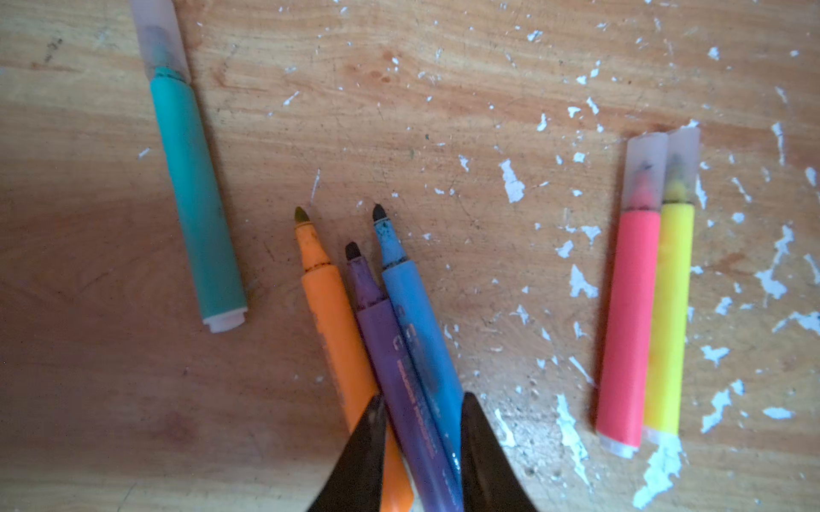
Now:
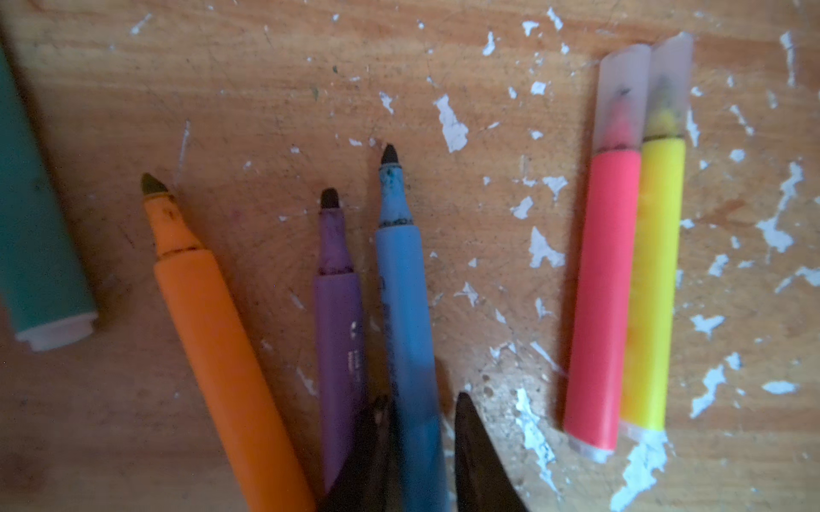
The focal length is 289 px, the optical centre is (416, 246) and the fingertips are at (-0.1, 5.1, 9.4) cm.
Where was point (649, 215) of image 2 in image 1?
[666, 262]
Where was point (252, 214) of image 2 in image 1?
[360, 240]
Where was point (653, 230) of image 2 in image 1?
[669, 274]
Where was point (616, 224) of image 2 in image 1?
[640, 267]
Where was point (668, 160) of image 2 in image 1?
[681, 220]
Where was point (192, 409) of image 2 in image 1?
[307, 389]
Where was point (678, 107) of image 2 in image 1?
[688, 179]
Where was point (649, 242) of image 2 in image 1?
[666, 283]
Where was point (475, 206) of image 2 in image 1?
[528, 245]
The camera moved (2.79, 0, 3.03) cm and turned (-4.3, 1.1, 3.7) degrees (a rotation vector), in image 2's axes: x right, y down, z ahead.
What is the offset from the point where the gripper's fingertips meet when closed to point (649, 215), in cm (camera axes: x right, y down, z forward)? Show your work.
Same point in image 1: (666, 262)
Lens distortion: small
Without the rotation = (666, 262) rotated by (4.3, -1.1, -3.7) degrees = (656, 224)
Shift in y = 224 - 215 = 9 px, too small to triangulate
Estimated depth ≈ 10.2 cm
Right of the camera = (x - centre x) * depth / focal length = (649 - 416) * 10.2 / 289 = 8.2 cm
Down from the camera = (y - centre y) * depth / focal length = (215 - 246) * 10.2 / 289 = -1.1 cm
From the fingertips = (right, down, depth) - fingertips = (8.2, -1.1, 10.2) - (-0.1, 5.1, 9.4) = (8.3, -6.2, 0.8) cm
If I closed now, would that point be between the fingertips? no
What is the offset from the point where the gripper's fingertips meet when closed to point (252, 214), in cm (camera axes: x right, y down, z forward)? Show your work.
Same point in image 1: (360, 240)
Lens distortion: small
Without the rotation = (360, 240) rotated by (4.3, -1.1, -3.7) degrees = (353, 222)
Shift in x = 353 - 252 = 101 px
Pixels from centre = 353 - 416 = -63 px
Depth = (focal length * move right - pixels from centre * move ahead) / shift = (289 * 2.79 - (-63) * 3.03) / 101 = (806.31 - (-190.89)) / 101 = 997.2 / 101 = 9.9 cm
Right of the camera = (x - centre x) * depth / focal length = (252 - 416) * 9.9 / 289 = -5.6 cm
Down from the camera = (y - centre y) * depth / focal length = (214 - 246) * 9.9 / 289 = -1.1 cm
From the fingertips = (right, down, depth) - fingertips = (-5.6, -1.1, 9.9) - (-0.1, 5.1, 9.4) = (-5.5, -6.2, 0.5) cm
If I closed now, would that point be between the fingertips? no
